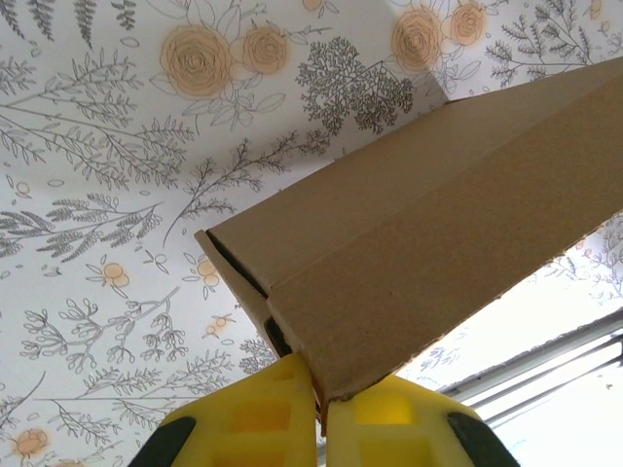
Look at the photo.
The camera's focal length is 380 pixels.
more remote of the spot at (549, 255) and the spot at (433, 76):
spot at (433, 76)
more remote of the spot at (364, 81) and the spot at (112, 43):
spot at (364, 81)
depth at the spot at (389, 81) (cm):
26
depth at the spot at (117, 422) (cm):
27
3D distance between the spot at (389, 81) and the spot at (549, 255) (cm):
20
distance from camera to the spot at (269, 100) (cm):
24
